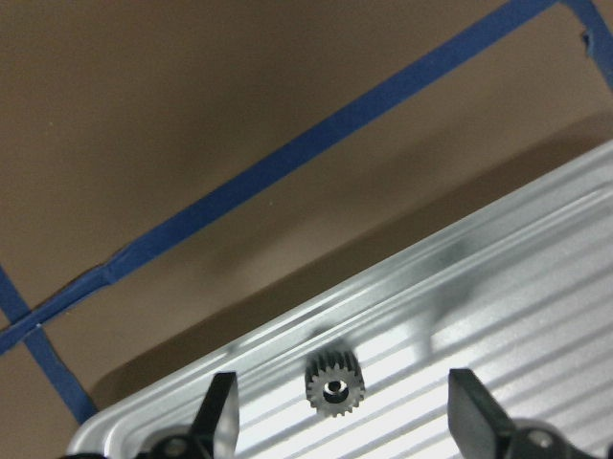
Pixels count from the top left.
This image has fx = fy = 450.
How far left/right, up/down and in/out from the fingertips is the gear @ (332, 378)? Use meters. Tell me briefly.
Answer:
It needs 0.003 meters left, 0.005 meters up and 0.001 meters back.
